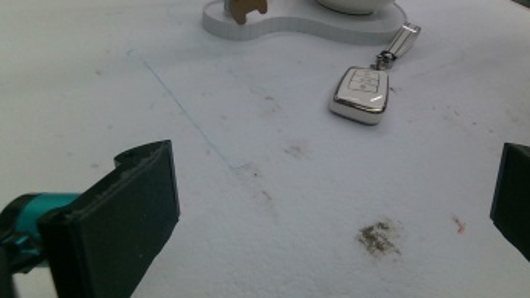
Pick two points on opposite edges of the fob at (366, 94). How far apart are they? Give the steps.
Actual size ≈ 3.8 cm
Opposite edges: (338, 85), (386, 101)
Size in pixels = sqrt((386 - 338)^2 + (101 - 85)^2) = 51 px
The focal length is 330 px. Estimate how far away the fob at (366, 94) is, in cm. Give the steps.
Depth = focal length * actual size / size in pixels = 330 * 3.8 / 51 = 24.6 cm
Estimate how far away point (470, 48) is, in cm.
40.8
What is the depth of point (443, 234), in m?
0.18
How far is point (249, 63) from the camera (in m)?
0.28
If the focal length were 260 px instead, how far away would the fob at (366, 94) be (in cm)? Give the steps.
Depth = focal length * actual size / size in pixels = 260 * 3.8 / 51 = 19.4 cm
